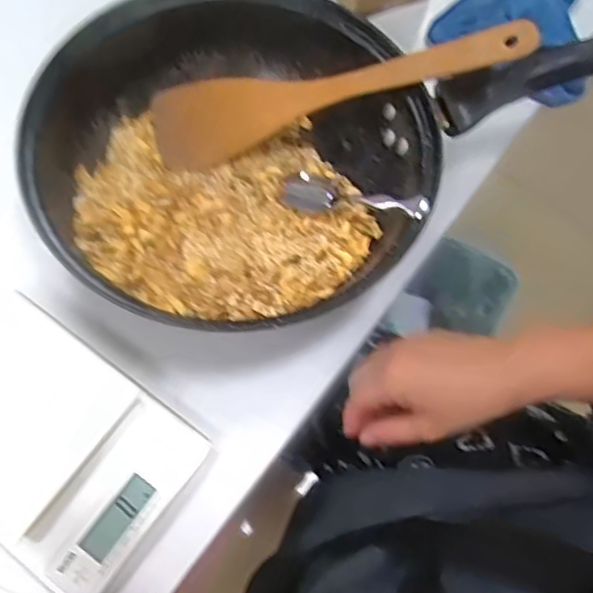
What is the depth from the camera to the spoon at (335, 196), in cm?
51.6
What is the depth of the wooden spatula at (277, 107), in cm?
53.1
